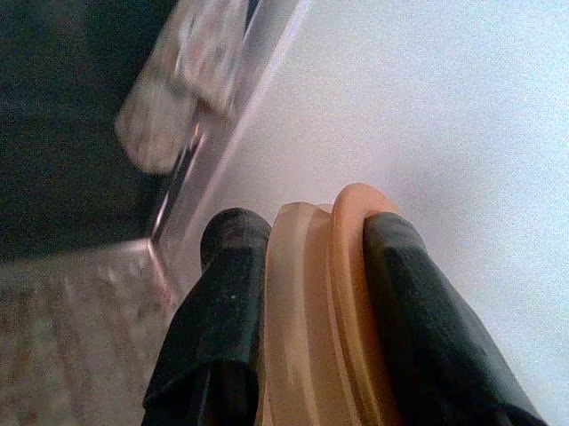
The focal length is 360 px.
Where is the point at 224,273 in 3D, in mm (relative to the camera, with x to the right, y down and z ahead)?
(-12, 11, 68)

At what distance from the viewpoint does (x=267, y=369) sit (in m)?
0.07

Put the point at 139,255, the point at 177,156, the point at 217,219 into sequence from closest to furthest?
the point at 217,219 → the point at 177,156 → the point at 139,255

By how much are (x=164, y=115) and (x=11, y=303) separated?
0.67 meters

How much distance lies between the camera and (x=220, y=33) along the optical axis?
1.177 ft

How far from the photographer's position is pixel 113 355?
833 millimetres

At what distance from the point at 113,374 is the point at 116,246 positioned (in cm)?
29.1

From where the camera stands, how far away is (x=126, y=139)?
0.58m

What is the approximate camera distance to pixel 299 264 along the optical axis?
3.11 inches

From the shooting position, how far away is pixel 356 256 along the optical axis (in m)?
0.08

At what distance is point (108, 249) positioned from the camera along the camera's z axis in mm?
854

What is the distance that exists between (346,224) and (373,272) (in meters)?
0.02

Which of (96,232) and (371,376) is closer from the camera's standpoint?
(371,376)

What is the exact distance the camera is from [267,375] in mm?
65

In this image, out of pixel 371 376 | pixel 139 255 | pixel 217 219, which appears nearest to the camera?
pixel 371 376

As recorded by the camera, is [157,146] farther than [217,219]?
Yes

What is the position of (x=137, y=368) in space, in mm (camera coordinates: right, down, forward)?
(-350, 362, 837)

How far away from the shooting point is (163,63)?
1.430 feet

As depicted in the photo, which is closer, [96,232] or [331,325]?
[331,325]

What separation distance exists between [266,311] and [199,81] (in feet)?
1.24

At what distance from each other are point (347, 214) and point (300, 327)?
0.03 m

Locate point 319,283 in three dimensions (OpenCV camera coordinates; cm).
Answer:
(0.7, 1.4, 7.5)
